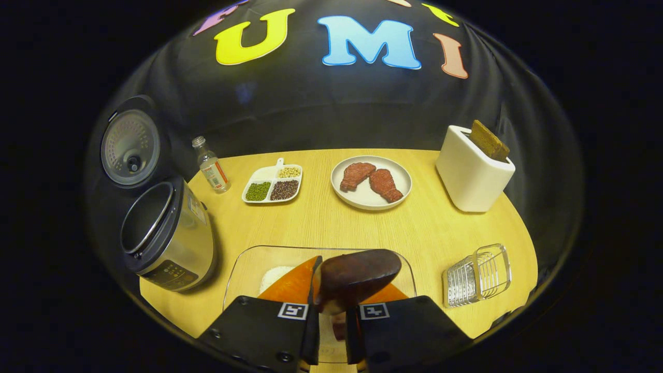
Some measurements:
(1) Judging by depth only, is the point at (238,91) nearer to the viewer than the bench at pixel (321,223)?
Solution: nope
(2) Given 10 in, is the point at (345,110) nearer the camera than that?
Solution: nope
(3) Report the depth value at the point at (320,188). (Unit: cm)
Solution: 41.1 cm
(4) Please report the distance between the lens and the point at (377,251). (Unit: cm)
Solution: 6.3 cm
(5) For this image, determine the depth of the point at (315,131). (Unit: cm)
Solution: 55.8 cm
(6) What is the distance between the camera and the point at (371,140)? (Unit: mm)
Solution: 593 mm
